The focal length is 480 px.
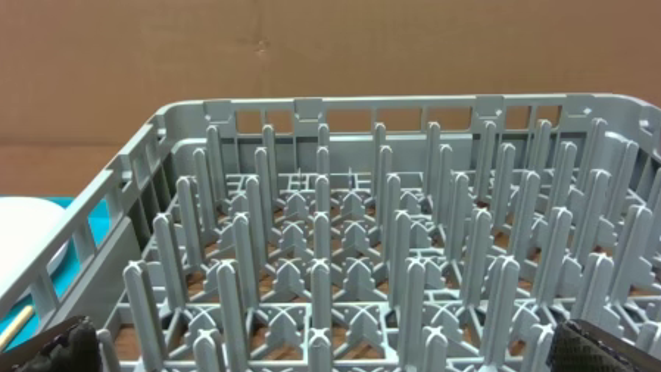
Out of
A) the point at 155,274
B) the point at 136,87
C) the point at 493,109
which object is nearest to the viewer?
the point at 155,274

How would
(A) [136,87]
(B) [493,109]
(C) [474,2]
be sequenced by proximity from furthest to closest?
(A) [136,87] > (C) [474,2] > (B) [493,109]

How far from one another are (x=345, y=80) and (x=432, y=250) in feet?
0.863

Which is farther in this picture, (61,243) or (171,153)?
(171,153)

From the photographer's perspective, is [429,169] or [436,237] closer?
[436,237]

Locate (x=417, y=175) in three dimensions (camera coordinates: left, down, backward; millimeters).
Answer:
(-92, -11, -510)

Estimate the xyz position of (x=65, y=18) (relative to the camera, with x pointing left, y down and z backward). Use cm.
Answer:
(32.7, -20.7, -57.6)

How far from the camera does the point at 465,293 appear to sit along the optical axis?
0.343m

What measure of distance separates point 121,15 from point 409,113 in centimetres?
36.7

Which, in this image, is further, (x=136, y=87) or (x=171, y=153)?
(x=136, y=87)

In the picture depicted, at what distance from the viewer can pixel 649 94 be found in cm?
57.0

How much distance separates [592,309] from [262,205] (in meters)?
0.266

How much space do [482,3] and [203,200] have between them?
0.375 metres

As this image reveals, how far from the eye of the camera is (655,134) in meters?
0.447

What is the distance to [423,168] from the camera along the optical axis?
513 millimetres

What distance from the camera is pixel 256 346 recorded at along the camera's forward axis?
0.324m

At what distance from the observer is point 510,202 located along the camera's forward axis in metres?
0.486

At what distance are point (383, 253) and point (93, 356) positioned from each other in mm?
319

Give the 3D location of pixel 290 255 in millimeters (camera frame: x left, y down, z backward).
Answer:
(34, 59, -411)

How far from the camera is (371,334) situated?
12.60 inches

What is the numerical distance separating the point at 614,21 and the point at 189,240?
0.515 meters

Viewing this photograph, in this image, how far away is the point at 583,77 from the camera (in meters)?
0.566

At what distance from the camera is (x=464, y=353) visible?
0.308 meters
